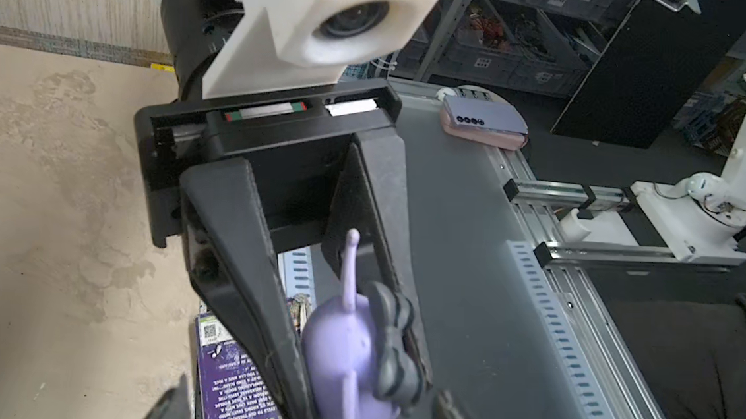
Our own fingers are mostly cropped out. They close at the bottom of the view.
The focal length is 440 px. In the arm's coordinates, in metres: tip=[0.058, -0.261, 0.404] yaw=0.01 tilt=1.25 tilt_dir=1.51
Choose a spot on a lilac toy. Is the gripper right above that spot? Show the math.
Lilac toy: at (358, 417)
Where the gripper would land: below the picture
Error right in the picture ≈ 0.017 m
Error up in the picture ≈ 0.007 m
Picture right, in the arm's axes = (cos(yaw), sin(yaw)) = (cos(0.01), sin(0.01)) = (1.000, 0.010)
Picture up, in the arm's axes = (-sin(yaw), cos(yaw)) = (-0.010, 1.000)
Move = error right × picture right + error up × picture up = 0.017 × (1.000, 0.010) + 0.007 × (-0.010, 1.000) = (0.017, 0.007) m
Goal = tip + move = (0.058, -0.261) + (0.017, 0.007) = (0.075, -0.254) m
Distance to move = √(0.017² + 0.007²) = 0.018 m
Lined up (within 0.02 m)? 0.018 < 0.02, so yes
